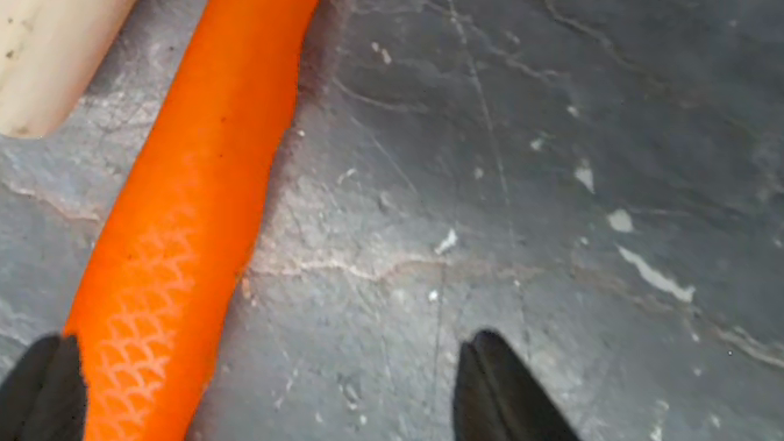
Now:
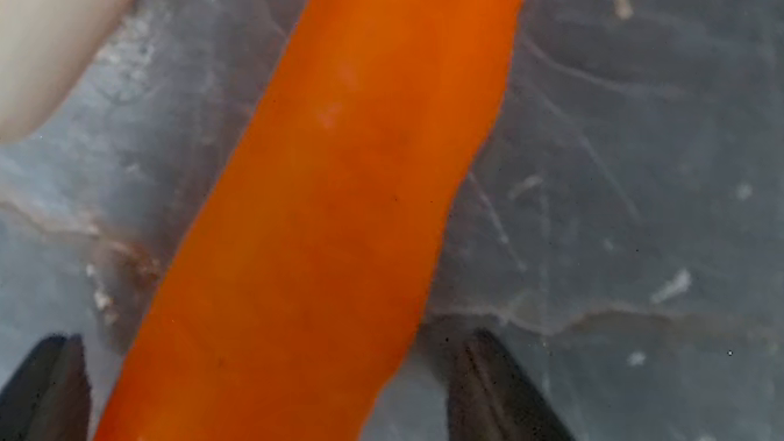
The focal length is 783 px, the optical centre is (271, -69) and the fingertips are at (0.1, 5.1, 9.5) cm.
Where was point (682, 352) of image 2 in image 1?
[460, 289]
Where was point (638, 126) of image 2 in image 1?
[407, 132]
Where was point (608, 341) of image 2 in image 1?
[413, 283]
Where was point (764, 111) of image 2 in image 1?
[480, 119]
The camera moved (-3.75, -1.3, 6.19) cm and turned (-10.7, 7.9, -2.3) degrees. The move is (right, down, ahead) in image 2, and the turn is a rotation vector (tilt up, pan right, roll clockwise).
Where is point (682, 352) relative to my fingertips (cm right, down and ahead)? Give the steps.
In image 1: (460, 289)
Lens distortion: small
With the camera's turn undone = (460, 289) rotated by (10.7, -7.9, 2.3) degrees = (330, 123)
Disparity in x = 330 - 682 = -352 px
Pixels from centre = 330 - 271 = 59 px
Depth = (focal length · move right - pixels from centre · move ahead) / disparity = (783 · (-3.75) - 59 · 6.19) / (-352) = (-2936.25 - 365.21) / (-352) = -3301.46 / (-352) = 9.4 cm
Right of the camera ≈ 4.9 cm
Down from the camera ≈ 4.7 cm
From the fingertips = (right, down, depth) - fingertips = (4.9, 4.7, 9.4) - (0.1, 5.1, 9.5) = (4.8, -0.4, -0.1) cm
If I closed now, would that point be between the fingertips? maybe
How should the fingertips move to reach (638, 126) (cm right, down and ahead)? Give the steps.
In image 1: (407, 132)
Lens distortion: small
With the camera's turn undone = (407, 132) rotated by (10.7, -7.9, 2.3) degrees = (290, -17)
Disparity in x = 290 - 638 = -348 px
Pixels from centre = 290 - 271 = 19 px
Depth = (focal length · move right - pixels from centre · move ahead) / disparity = (783 · (-3.75) - 19 · 6.19) / (-348) = (-2936.25 - 117.61) / (-348) = -3053.86 / (-348) = 8.8 cm
Right of the camera ≈ 4.1 cm
Down from the camera ≈ 2.0 cm
From the fingertips = (right, down, depth) - fingertips = (4.1, 2.0, 8.8) - (0.1, 5.1, 9.5) = (4.0, -3.1, -0.7) cm
If I closed now, would that point be between the fingertips? no
